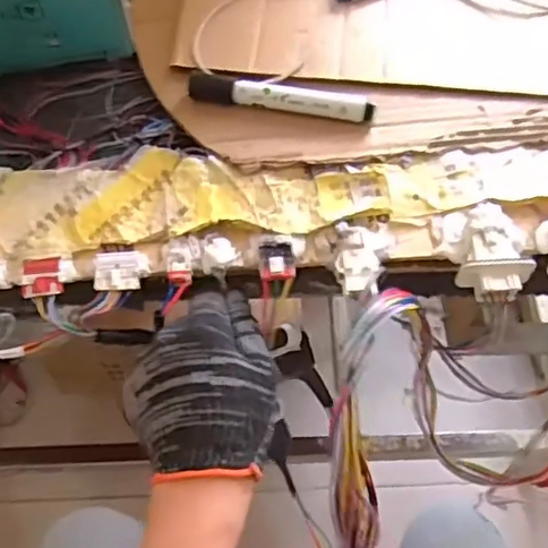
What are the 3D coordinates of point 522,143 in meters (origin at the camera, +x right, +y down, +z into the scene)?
(0.170, -0.089, 0.472)

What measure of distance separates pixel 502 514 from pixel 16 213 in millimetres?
949

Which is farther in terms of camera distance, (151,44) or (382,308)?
(151,44)

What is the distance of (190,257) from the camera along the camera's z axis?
0.439 m

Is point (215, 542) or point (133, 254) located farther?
point (133, 254)

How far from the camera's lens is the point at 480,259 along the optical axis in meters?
0.421

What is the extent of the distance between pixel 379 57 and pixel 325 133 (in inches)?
3.11

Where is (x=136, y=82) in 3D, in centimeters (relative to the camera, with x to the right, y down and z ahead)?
(-10.8, -15.0, 53.6)

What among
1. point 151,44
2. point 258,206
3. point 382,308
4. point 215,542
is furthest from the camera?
point 151,44

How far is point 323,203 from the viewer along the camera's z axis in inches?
17.83

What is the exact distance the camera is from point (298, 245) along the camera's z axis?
441 mm

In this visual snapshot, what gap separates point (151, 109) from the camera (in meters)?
0.519

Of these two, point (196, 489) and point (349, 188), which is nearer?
point (196, 489)

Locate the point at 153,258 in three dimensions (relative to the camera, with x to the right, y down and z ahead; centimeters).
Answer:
(-7.9, -1.0, 44.2)

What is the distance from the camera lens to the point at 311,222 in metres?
0.445

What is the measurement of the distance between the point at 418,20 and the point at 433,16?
0.012 meters

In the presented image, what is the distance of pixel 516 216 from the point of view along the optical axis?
0.452m

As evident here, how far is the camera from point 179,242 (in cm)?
44.2

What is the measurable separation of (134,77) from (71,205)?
13.6 cm

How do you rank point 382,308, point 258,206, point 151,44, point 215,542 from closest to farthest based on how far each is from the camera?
1. point 215,542
2. point 382,308
3. point 258,206
4. point 151,44

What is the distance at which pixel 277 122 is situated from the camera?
48.4cm

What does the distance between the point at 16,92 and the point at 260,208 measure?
8.99 inches

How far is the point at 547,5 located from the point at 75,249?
15.85 inches
